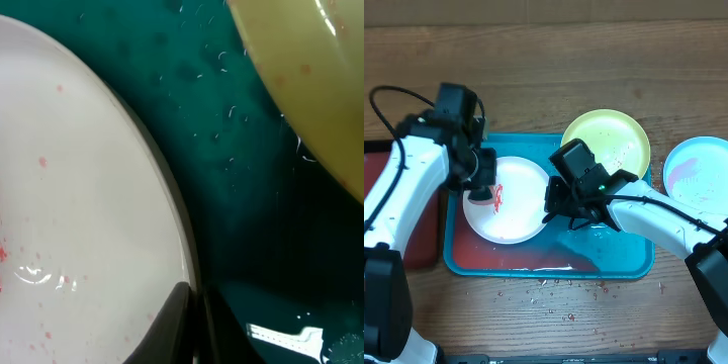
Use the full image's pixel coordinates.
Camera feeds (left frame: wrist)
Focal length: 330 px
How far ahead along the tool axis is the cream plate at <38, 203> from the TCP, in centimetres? The cream plate at <38, 203> is 5.1 cm ahead.
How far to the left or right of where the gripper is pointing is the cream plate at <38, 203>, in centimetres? About 6.8 cm to the left, I think.
